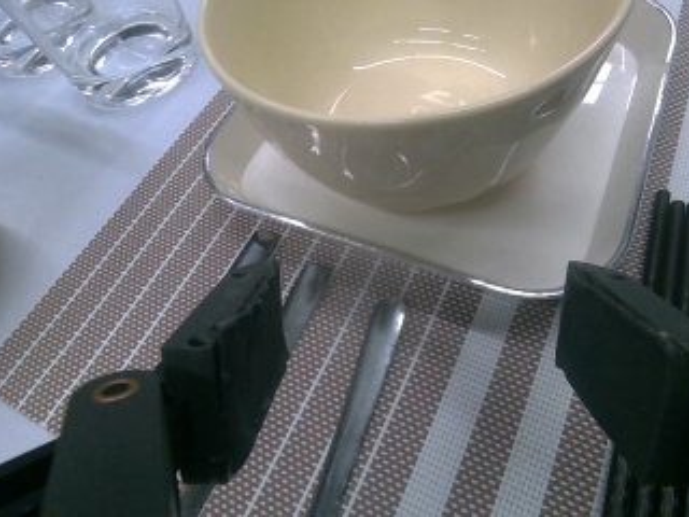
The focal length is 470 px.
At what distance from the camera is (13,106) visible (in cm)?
25.6

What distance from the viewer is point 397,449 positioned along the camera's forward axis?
0.433 feet

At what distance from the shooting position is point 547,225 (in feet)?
0.515

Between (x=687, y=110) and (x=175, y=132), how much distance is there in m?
0.216

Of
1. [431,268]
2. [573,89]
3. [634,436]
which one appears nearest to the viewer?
[634,436]

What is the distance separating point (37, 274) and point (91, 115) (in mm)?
91

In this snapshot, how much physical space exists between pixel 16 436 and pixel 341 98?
0.160m

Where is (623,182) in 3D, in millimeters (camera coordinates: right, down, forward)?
(99, -27, 159)

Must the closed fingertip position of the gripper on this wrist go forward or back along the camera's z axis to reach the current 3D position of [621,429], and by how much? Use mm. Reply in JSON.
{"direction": "back", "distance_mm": 40}

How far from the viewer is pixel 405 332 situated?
0.149 m

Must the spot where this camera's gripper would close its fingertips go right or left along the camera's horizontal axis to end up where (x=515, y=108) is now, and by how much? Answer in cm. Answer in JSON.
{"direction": "right", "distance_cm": 2.1}

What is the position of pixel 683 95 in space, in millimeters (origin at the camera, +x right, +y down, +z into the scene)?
(134, -65, 175)

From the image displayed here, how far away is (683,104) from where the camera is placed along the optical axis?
6.80 inches

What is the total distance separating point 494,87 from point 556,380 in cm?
10.9

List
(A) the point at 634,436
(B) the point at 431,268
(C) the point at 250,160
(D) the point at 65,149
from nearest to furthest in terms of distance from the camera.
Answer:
1. (A) the point at 634,436
2. (B) the point at 431,268
3. (C) the point at 250,160
4. (D) the point at 65,149

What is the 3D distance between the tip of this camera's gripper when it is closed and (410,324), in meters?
0.042

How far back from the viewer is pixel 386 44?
18.6 centimetres

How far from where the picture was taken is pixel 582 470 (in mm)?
119

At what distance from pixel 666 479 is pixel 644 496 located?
2.34 inches

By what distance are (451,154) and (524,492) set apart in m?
0.090

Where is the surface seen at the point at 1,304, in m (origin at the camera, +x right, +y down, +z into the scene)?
(-0.131, 0.018, 0.188)

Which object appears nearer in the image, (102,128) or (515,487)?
(515,487)

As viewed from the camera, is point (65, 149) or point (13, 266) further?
point (65, 149)

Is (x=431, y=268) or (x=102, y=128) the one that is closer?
(x=431, y=268)

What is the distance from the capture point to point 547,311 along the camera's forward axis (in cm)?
14.3

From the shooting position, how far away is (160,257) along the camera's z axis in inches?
7.26

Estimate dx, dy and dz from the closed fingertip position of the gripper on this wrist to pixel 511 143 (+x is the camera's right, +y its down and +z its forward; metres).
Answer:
(0.025, -0.036, 0.004)
